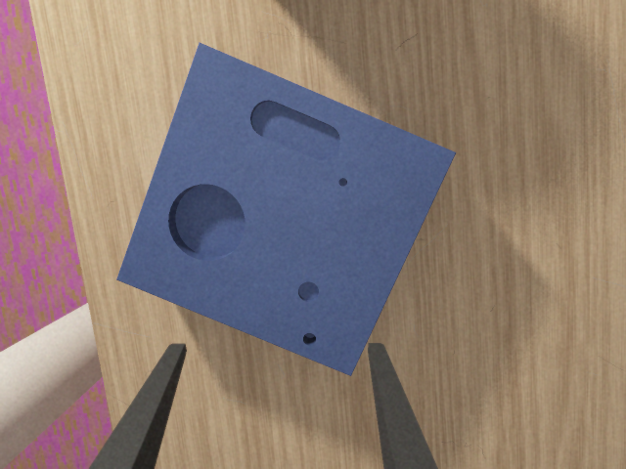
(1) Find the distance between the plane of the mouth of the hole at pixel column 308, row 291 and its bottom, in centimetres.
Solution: around 0.4 cm
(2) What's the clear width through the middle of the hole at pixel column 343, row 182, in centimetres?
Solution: around 0.5 cm
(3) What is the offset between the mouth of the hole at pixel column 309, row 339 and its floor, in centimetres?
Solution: around 1.1 cm
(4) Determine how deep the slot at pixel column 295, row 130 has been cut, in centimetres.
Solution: around 0.5 cm
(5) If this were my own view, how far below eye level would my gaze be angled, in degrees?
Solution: around 81 degrees
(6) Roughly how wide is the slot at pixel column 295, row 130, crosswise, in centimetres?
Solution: around 2.0 cm
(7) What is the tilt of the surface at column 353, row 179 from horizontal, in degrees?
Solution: around 0 degrees
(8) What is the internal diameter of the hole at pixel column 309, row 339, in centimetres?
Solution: around 0.8 cm
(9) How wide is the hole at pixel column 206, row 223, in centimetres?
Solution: around 4.5 cm
